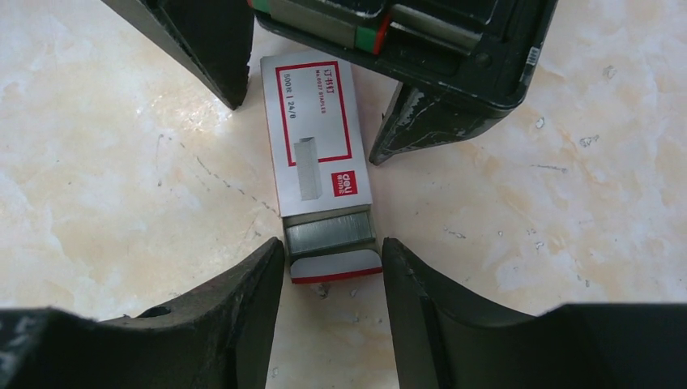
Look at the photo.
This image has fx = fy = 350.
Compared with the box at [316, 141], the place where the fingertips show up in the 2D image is lower.
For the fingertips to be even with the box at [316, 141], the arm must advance 3.1cm.
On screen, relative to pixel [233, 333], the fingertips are higher.
